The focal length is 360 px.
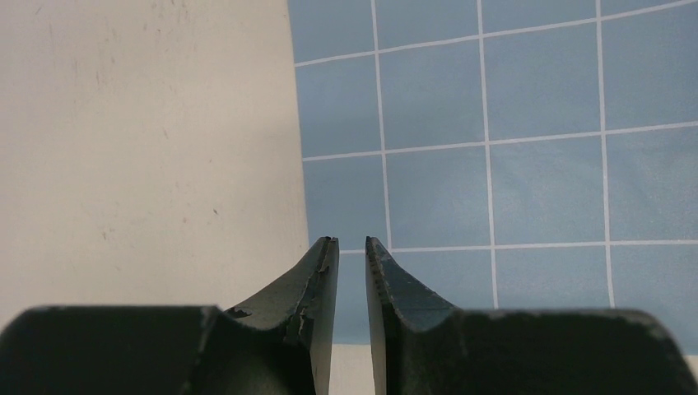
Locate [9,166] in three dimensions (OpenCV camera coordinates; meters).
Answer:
(-0.385, -0.038, 0.394)

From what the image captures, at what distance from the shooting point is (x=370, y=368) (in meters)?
0.31

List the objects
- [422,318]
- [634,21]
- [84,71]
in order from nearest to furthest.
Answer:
[422,318]
[634,21]
[84,71]

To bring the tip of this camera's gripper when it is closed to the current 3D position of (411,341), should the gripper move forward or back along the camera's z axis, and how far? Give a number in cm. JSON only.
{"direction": "back", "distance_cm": 10.5}

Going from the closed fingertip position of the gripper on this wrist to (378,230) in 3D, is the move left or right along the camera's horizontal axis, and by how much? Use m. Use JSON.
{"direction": "right", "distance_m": 0.022}

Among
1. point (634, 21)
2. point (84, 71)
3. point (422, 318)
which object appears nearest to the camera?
point (422, 318)

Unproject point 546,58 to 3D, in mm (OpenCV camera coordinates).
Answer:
(145, -106, 265)

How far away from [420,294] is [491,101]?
0.23 m

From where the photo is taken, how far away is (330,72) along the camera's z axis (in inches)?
12.04

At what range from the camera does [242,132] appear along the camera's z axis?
328mm

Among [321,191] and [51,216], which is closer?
[321,191]

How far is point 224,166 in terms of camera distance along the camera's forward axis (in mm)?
335

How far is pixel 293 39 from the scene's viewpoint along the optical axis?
31.2 centimetres

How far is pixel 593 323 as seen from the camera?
0.03m

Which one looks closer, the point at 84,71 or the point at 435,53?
the point at 435,53

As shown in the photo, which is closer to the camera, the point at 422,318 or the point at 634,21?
the point at 422,318

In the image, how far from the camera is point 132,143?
1.170 ft

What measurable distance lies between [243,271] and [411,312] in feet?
0.95

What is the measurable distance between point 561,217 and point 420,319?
0.25m

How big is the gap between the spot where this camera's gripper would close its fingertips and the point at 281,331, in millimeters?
104

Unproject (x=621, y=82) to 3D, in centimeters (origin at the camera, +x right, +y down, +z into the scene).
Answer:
(19.4, -8.5, 25.4)

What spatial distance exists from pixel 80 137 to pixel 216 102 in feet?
0.55

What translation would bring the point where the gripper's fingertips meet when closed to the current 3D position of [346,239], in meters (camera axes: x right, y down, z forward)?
(-0.005, 0.016, 0.160)

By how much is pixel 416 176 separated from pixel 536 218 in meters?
0.10

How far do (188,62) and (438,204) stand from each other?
10.53 inches

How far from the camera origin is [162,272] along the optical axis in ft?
1.17

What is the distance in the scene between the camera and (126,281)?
367 mm
